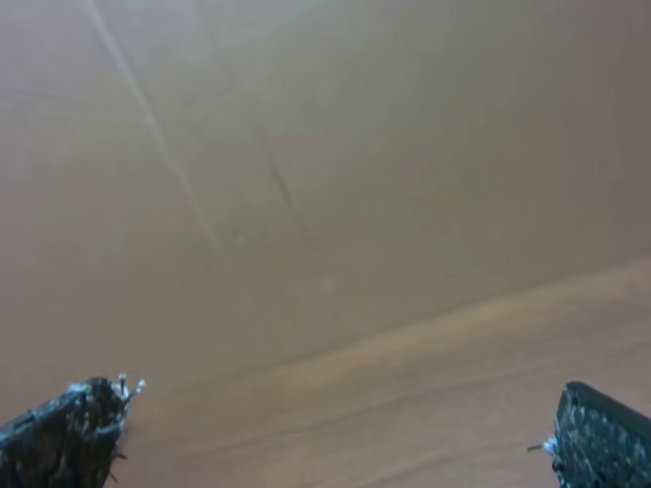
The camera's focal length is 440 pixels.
Prompt: Range to pixel (x=164, y=346)? Use centimetres. Round it.
Response: 77 cm

Prompt: Range to the wall located at (x=320, y=161)? Use centimetres. Round it.
Response: 61 cm

Prompt: Range to pixel (x=441, y=201)? Use centimetres. Round it.
Response: 60 cm

Prompt: Range to pixel (x=145, y=170)? Use centimetres. Round it.
Response: 65 cm

Prompt: Range to pixel (x=318, y=327)? Use centimetres. Round it.
Response: 70 cm

